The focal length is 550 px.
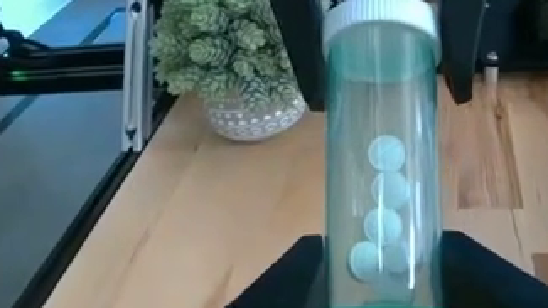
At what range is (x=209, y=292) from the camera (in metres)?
0.355

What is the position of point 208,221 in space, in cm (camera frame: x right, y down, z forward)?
(-4.7, 5.0, 40.9)

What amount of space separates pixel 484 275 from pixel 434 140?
0.034 metres

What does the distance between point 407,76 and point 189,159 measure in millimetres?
381

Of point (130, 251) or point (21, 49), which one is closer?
point (130, 251)

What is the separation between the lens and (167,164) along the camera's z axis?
1.562 feet

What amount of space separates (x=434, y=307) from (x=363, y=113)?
0.040 meters

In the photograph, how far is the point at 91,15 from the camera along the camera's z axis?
3.204 meters

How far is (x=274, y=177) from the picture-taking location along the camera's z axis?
43.3 centimetres

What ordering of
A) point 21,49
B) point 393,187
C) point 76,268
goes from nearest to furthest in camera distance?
1. point 393,187
2. point 76,268
3. point 21,49

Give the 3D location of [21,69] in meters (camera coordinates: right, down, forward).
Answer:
(-0.285, -0.095, 0.654)

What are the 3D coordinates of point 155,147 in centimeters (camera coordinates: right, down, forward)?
(-10.3, -0.6, 50.1)

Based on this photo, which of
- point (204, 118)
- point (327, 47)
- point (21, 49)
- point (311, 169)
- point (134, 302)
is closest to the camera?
point (327, 47)

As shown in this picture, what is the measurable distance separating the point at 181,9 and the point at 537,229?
0.293 meters

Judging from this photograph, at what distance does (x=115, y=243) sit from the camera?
41.0 cm

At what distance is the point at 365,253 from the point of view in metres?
0.098

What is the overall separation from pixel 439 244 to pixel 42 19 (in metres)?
3.456

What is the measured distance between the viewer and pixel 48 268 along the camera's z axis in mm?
403

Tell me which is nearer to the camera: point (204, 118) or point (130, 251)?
point (130, 251)

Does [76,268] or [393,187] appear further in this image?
[76,268]

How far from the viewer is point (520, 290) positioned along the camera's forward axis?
0.075 metres

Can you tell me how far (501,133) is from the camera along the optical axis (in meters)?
0.419
